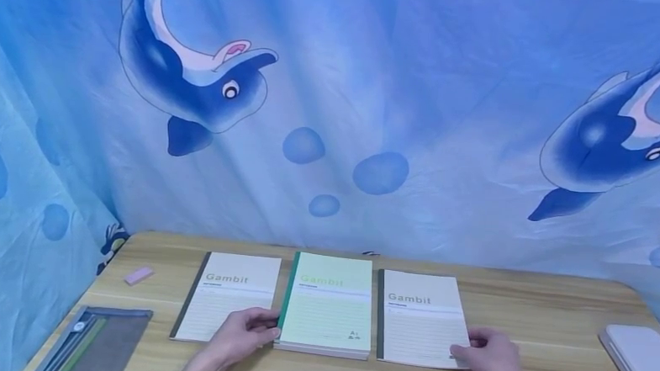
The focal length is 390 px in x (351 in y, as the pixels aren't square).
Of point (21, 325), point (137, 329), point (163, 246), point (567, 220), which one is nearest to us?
point (21, 325)

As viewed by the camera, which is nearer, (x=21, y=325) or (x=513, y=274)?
(x=21, y=325)

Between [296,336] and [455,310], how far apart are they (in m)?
0.296

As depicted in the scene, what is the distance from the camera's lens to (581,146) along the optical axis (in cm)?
56.0

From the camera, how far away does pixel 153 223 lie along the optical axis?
2.577 ft

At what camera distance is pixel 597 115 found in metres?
0.526

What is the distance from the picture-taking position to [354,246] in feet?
2.539

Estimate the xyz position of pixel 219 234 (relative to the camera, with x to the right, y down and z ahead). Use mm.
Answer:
(-226, 110, 782)

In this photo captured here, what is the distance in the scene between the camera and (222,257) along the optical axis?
0.723 metres

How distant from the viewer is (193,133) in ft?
2.081

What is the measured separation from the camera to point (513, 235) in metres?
0.689

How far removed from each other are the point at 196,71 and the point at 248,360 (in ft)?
1.517

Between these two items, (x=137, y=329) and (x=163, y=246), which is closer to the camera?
(x=137, y=329)

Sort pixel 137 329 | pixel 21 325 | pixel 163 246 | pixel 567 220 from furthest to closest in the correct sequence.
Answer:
pixel 163 246
pixel 567 220
pixel 137 329
pixel 21 325

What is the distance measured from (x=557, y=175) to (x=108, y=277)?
75.7 cm

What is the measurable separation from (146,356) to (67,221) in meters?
0.258

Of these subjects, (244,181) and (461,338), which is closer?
(461,338)

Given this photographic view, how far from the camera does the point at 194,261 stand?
71.1 centimetres

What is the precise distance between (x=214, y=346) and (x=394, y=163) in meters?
0.397

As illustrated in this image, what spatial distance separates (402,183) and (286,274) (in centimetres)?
27.2

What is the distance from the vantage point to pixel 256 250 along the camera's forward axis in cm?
75.8

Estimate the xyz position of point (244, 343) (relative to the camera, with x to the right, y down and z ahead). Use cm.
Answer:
(-11.7, 23.8, 50.4)

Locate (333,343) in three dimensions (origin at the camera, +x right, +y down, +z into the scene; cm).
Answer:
(0.6, 26.5, 56.5)
